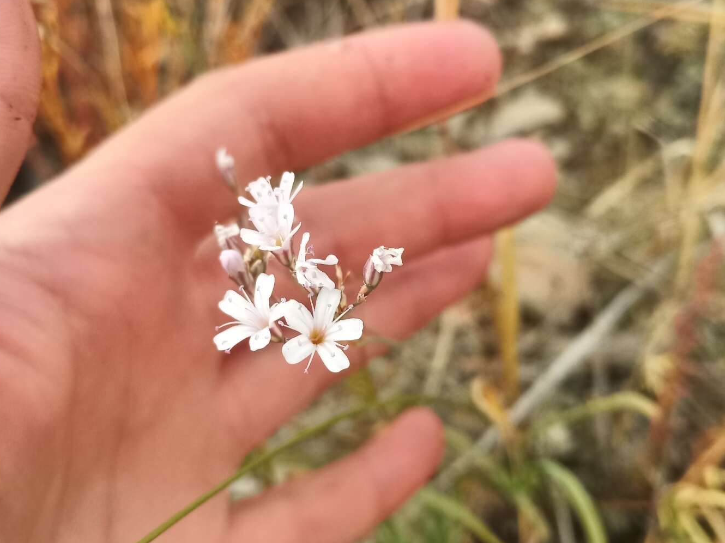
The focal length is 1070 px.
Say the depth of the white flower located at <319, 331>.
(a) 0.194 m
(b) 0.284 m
a
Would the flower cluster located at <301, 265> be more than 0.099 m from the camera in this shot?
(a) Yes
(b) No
a
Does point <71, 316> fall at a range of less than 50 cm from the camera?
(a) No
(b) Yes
b
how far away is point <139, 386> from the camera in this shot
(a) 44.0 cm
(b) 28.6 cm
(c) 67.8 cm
b
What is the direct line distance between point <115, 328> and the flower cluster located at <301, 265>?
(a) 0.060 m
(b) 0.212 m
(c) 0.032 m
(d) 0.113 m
d
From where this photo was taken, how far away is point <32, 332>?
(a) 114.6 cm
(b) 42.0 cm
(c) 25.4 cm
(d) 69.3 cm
c
